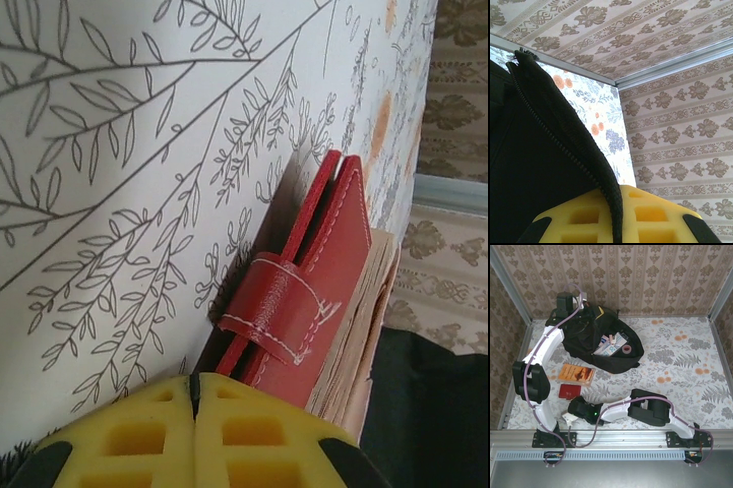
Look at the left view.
Does the direction the gripper faces take it within 2 centimeters of the red wallet at (307,295)? -> No.
I want to know how far the red wallet at (307,295) is from the camera. Measure in cm. Roughly is fine. -> 10 centimeters.
